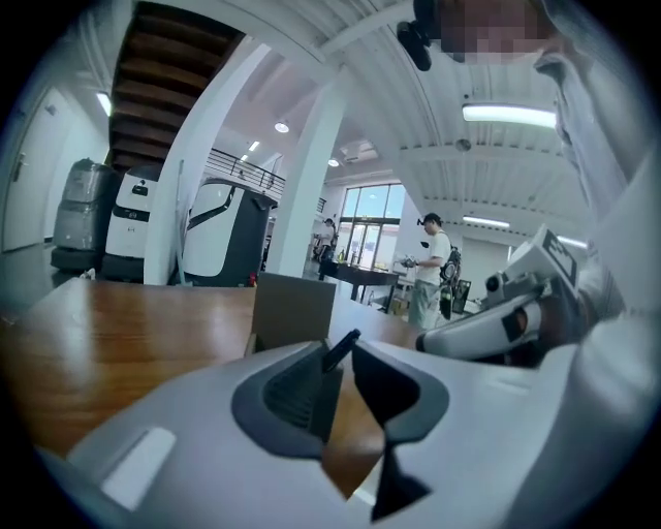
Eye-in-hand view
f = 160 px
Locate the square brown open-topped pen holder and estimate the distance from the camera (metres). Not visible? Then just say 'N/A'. (x=292, y=308), 0.16 m
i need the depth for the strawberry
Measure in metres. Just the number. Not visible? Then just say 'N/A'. N/A
